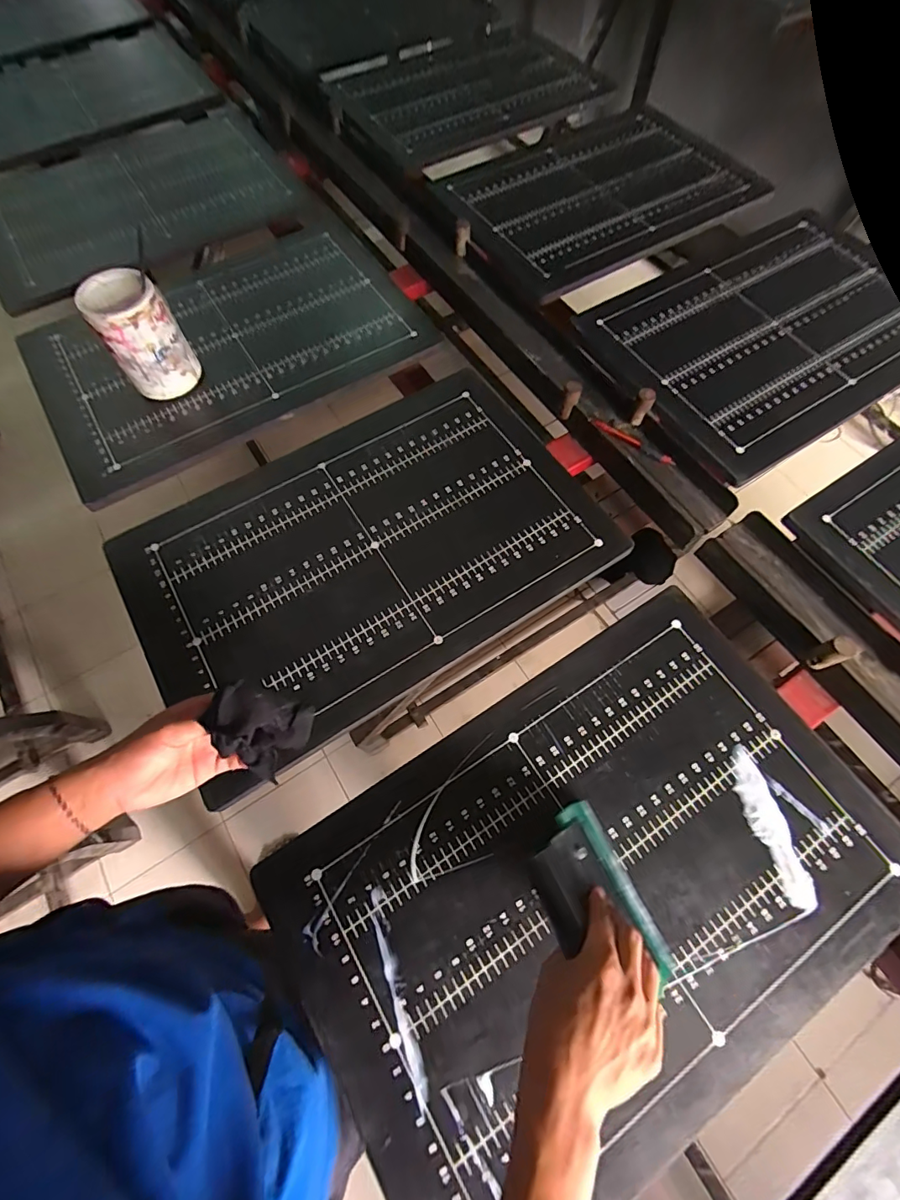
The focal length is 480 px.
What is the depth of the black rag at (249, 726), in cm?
42.8
